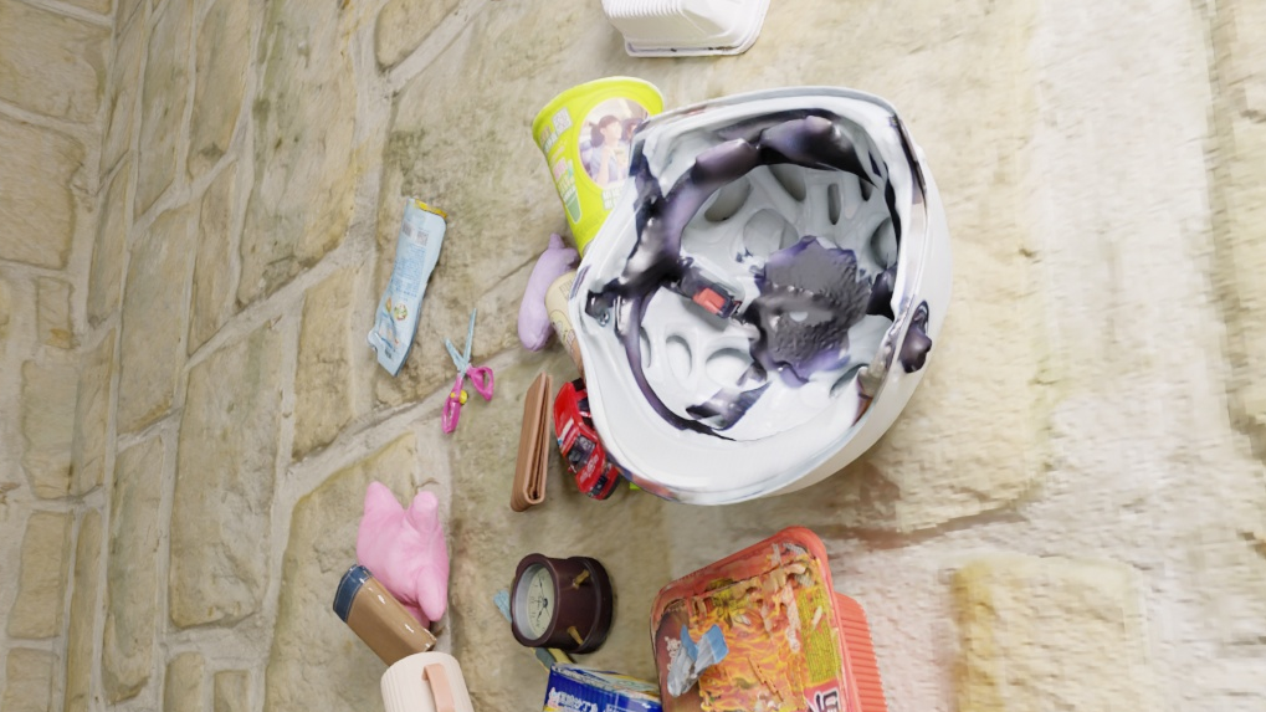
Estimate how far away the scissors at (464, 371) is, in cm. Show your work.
Edge pixels: (474, 310), (446, 433)
Real span parallel to the image plane ≈ 12.9 cm
Span in pixels = √((474 - 446)² + (433 - 310)²) = 126 px
Focal length ≈ 1140 px
Distance = focal length · real span / span in pixels = 1140 · 12.9 / 126 = 116.7 cm
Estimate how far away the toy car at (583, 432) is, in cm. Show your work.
Edge pixels: (561, 386), (605, 499)
Real span parallel to the image plane ≈ 10.0 cm
Span in pixels = √((605 - 561)² + (499 - 386)²) = 121 px
Distance = focal length · real span / span in pixels = 1140 · 10.0 / 121 = 94.2 cm
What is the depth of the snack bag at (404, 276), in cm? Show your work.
Edge pixels: (431, 206), (384, 369)
Real span parallel to the image plane ≈ 19.1 cm
Span in pixels = √((431 - 384)² + (369 - 206)²) = 170 px
Distance = focal length · real span / span in pixels = 1140 · 19.1 / 170 = 128.1 cm
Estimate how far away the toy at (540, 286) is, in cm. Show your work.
Edge pixels: (564, 238), (524, 347)
Real span parallel to the image plane ≈ 10.6 cm
Span in pixels = √((564 - 524)² + (347 - 238)²) = 116 px
Distance = focal length · real span / span in pixels = 1140 · 10.6 / 116 = 104.2 cm
